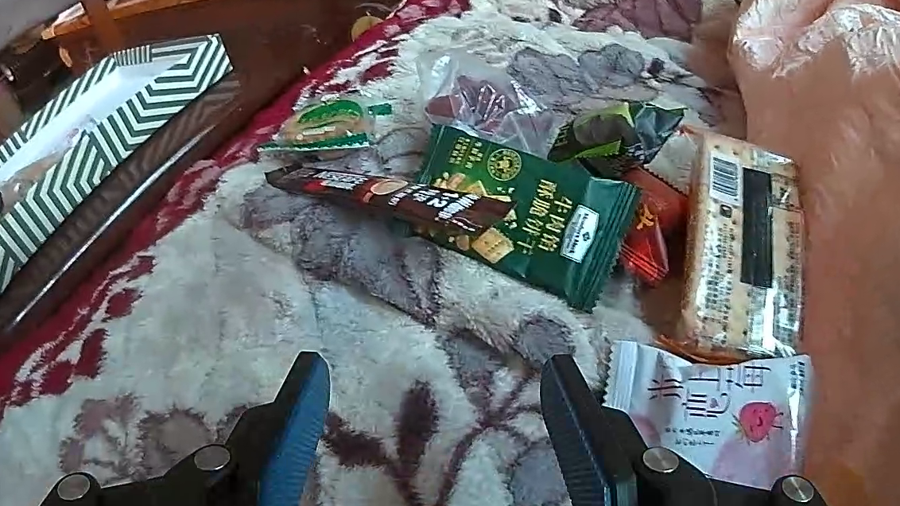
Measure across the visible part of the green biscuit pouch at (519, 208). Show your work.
Real span ≈ 4.7 cm
Endpoints: (496, 268), (539, 157)
Span in the image = √((539 - 496)² + (268 - 157)²) = 119 px
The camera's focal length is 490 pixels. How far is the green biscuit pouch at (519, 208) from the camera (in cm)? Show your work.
Depth = focal length · real span / span in the image = 490 · 4.7 / 119 = 19.4 cm
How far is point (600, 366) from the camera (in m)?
0.17
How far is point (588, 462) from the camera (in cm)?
7.9
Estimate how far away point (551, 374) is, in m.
0.11
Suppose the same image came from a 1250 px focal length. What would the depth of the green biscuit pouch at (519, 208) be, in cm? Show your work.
Depth = focal length · real span / span in the image = 1250 · 4.7 / 119 = 49.4 cm
